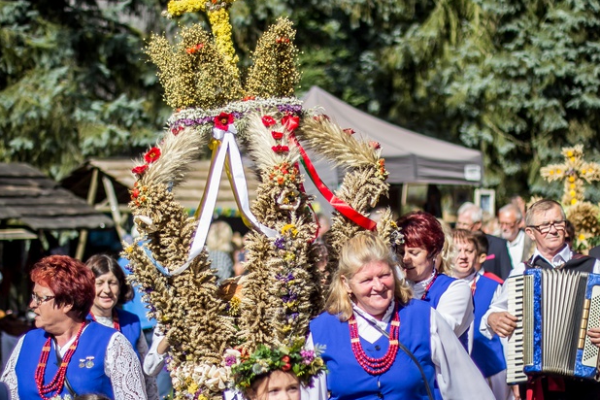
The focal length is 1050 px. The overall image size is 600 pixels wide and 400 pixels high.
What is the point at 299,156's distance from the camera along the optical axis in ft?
20.1

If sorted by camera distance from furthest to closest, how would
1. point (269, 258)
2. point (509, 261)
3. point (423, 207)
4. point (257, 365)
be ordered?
point (423, 207) > point (509, 261) > point (269, 258) > point (257, 365)

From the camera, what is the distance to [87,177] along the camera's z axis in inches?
586

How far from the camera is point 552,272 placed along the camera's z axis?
6766mm

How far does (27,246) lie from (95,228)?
2.93 m

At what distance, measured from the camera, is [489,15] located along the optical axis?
20455 mm

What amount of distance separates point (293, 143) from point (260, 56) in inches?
22.9

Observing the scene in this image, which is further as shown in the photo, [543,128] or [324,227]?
[543,128]

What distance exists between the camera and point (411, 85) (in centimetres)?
2209

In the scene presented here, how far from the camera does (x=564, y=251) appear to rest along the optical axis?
7180mm

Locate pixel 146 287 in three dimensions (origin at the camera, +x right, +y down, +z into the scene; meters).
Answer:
(-0.88, 0.50, 6.03)

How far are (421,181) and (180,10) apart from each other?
7.51 m

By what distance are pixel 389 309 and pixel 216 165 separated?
1.92 metres

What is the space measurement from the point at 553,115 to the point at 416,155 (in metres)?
7.22

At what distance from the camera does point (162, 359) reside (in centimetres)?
616

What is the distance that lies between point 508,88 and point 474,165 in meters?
5.62

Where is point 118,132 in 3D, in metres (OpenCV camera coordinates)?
(-2.95, -1.10, 17.13)

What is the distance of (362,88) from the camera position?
21072 mm

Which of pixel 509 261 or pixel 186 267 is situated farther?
pixel 509 261

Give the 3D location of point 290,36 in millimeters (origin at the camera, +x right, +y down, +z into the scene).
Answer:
(-55, -973, 6251)

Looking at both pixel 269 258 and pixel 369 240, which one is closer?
pixel 369 240

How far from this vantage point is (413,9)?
21411 millimetres

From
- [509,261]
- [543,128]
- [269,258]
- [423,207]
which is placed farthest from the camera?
[543,128]
